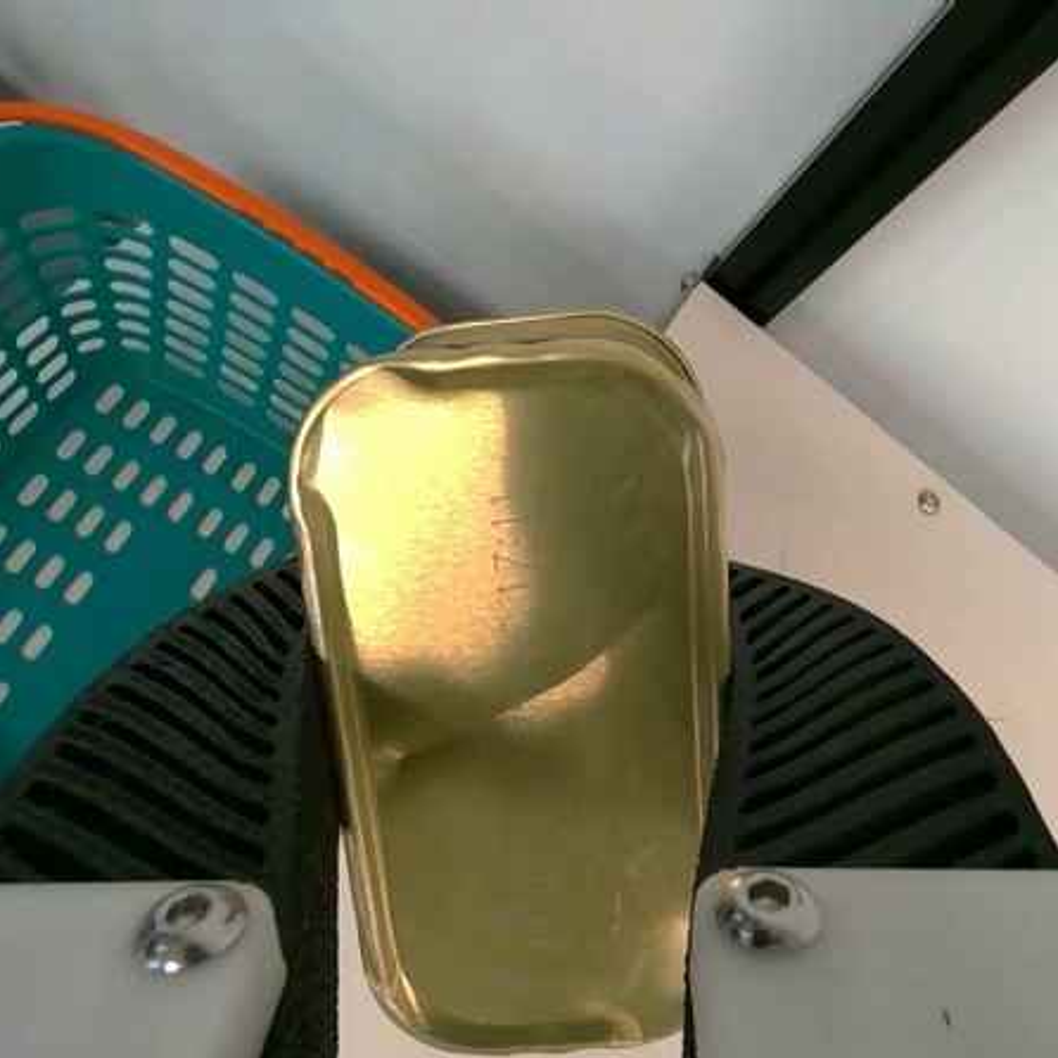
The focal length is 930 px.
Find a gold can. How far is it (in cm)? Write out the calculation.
Position in the image: (523, 715)
Endpoints: (330, 701), (727, 670)
Apparent size = √((727 − 330)² + (701 − 670)²) = 398 px
True size ≈ 4.6 cm
Distance = focal length × true size / apparent size = 930 × 4.6 / 398 = 10.7 cm
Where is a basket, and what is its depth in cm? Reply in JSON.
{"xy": [119, 501], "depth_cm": 56.1}
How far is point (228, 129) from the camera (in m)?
0.645
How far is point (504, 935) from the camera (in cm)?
11.3
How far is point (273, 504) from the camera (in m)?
0.596
